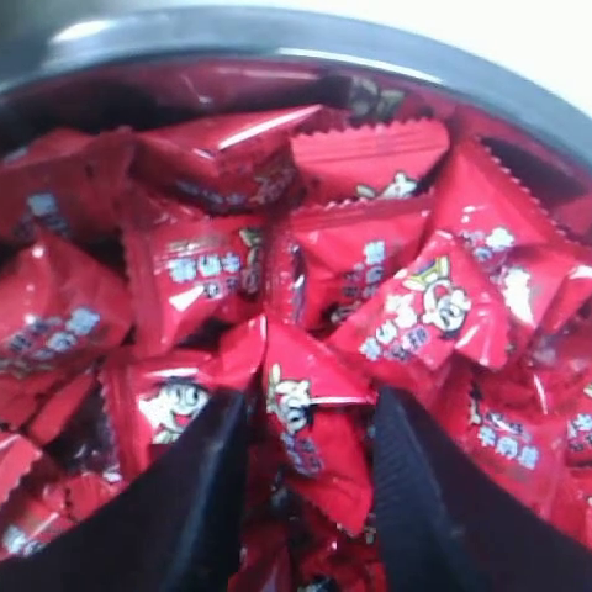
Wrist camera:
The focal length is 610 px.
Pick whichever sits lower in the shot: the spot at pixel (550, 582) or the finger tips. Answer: the spot at pixel (550, 582)
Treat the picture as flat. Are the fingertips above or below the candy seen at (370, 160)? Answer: below
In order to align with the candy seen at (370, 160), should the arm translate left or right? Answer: right
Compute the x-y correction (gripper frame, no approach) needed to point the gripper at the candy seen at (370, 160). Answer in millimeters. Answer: right by 11 mm, up by 52 mm
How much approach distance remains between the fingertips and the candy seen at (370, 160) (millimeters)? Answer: 9 mm
